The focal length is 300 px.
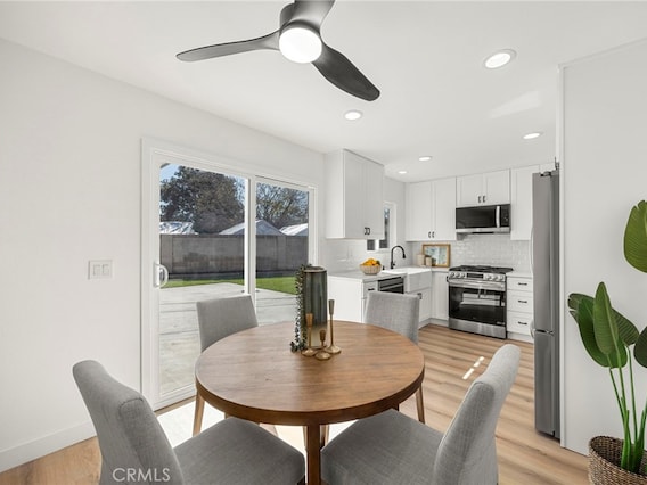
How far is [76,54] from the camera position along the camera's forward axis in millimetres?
1898

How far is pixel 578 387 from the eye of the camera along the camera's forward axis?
1789mm

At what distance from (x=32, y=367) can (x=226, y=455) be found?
61.5 inches

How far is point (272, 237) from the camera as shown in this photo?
3.29 m

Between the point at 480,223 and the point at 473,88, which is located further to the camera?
the point at 480,223

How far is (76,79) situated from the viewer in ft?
6.64

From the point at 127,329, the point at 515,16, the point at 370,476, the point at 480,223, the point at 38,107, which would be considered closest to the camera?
the point at 370,476

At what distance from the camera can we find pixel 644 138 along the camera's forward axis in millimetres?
1590

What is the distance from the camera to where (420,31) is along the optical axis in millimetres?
1571

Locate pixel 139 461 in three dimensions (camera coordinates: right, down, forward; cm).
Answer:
(-45, 54, 76)

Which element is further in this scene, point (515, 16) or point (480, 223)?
point (480, 223)

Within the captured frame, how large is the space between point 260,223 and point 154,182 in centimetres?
105

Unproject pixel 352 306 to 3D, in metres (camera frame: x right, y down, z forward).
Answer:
(0.36, 0.78, 3.55)

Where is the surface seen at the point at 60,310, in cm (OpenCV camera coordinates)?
(-166, 43, 195)

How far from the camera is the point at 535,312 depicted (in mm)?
2039

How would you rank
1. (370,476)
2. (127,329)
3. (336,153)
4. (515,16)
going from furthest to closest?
(336,153) → (127,329) → (515,16) → (370,476)

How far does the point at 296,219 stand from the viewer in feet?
11.7

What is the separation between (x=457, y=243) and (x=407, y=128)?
284 cm

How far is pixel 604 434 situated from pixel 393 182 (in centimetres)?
414

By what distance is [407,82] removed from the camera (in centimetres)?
208

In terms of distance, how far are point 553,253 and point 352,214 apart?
85.7 inches

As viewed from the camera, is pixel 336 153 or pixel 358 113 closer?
pixel 358 113

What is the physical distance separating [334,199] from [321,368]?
265cm
